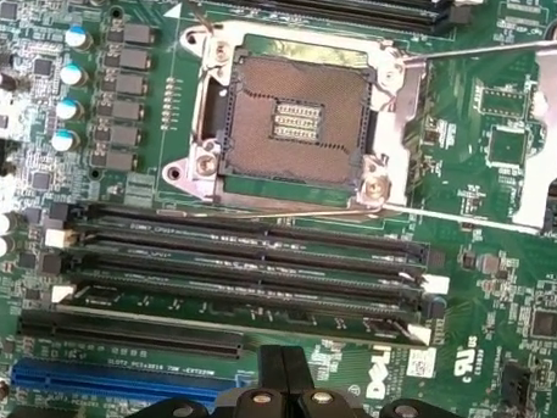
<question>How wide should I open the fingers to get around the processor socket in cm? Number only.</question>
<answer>5.8</answer>
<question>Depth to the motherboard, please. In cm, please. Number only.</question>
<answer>20.7</answer>
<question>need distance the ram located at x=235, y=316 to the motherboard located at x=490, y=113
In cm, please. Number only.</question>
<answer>13.8</answer>
